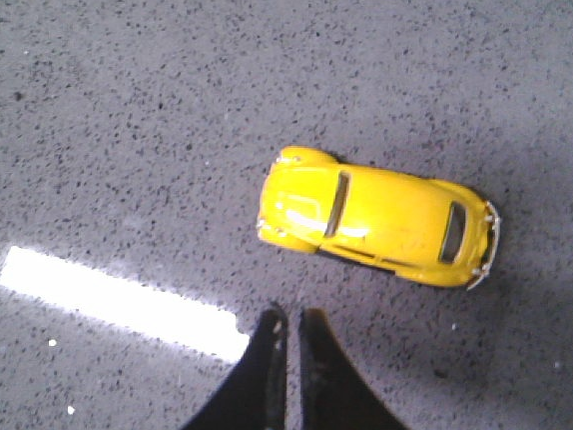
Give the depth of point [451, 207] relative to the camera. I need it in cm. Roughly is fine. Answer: 21 centimeters.
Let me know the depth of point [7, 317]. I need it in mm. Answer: 254 millimeters.
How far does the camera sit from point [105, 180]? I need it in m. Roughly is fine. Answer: 0.26 meters.
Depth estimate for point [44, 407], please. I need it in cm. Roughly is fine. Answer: 25 centimeters.
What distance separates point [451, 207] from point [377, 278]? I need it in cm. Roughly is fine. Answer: 5 centimeters.
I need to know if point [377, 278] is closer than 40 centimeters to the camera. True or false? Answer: True.
